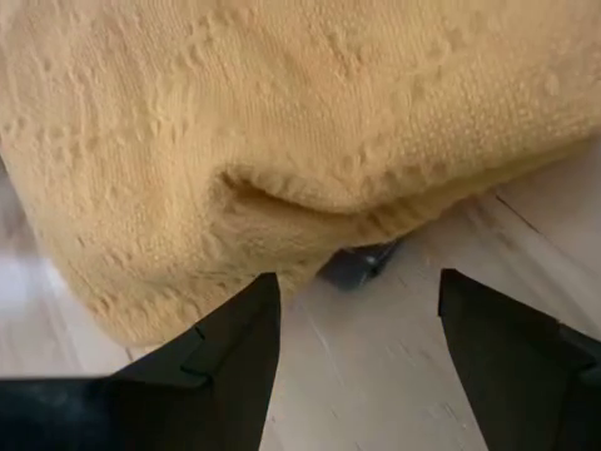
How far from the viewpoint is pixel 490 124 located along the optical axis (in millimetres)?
96

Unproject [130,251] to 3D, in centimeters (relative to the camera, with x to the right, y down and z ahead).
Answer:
(-5.6, 0.8, 13.6)

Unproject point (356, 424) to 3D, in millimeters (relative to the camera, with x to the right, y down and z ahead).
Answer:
(21, 76, 152)

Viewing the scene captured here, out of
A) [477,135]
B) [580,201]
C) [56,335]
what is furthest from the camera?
[56,335]

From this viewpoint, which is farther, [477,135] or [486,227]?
[486,227]

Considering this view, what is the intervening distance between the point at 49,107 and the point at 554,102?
0.166 meters

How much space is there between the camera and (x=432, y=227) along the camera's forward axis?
154 millimetres

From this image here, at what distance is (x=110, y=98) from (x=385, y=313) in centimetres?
12.7

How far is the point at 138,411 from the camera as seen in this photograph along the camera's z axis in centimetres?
3.9

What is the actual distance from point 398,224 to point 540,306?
58 mm

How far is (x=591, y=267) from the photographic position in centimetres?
12.8

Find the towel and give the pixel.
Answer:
(301, 113)

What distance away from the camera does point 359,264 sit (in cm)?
15.7

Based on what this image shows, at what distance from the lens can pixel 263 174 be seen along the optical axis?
10.8cm

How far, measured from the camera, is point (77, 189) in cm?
14.7

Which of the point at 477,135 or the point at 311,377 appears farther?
the point at 311,377

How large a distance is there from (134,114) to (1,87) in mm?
64

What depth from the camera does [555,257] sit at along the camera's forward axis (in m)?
0.133
